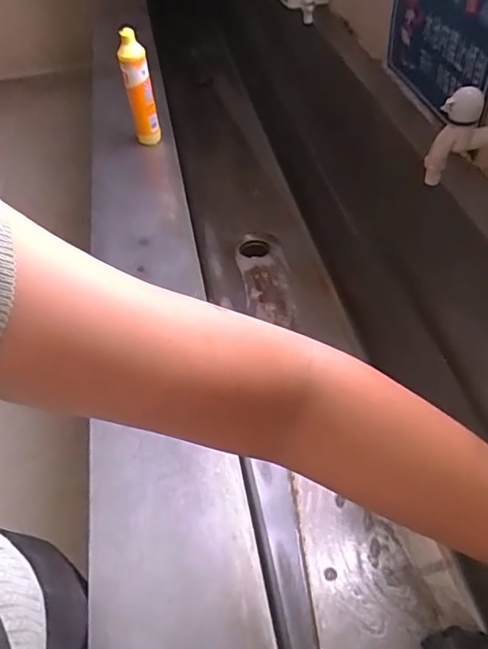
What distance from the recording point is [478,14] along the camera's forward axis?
0.582 m

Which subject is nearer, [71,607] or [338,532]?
[71,607]

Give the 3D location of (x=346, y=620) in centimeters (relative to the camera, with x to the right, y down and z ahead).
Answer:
(14.8, 42.9, 72.9)

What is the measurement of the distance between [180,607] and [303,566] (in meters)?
0.274

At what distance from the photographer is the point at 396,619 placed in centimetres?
72.6

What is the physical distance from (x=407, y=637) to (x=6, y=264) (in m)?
0.758

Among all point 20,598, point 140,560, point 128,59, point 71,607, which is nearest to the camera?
point 20,598

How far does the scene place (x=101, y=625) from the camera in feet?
1.840

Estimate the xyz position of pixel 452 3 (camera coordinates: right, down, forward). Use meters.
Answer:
(0.262, -0.404, 0.642)

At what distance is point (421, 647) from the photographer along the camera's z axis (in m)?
0.699

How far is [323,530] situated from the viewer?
0.814m

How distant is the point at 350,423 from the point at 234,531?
1.276 ft

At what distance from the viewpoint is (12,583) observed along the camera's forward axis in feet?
1.405

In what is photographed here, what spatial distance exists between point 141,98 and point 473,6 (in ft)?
2.369

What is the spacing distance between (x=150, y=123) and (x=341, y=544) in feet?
3.181

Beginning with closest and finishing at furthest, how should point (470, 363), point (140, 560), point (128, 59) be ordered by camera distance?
point (140, 560) < point (470, 363) < point (128, 59)

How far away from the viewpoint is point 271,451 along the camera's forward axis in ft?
0.988

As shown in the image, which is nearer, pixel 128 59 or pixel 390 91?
pixel 390 91

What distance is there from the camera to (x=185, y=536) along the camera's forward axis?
61.7 centimetres

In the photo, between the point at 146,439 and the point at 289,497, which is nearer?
the point at 146,439

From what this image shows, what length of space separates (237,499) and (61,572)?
214 mm

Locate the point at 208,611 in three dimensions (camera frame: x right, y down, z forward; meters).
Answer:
(-0.039, 0.320, 0.561)

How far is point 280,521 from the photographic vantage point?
816mm
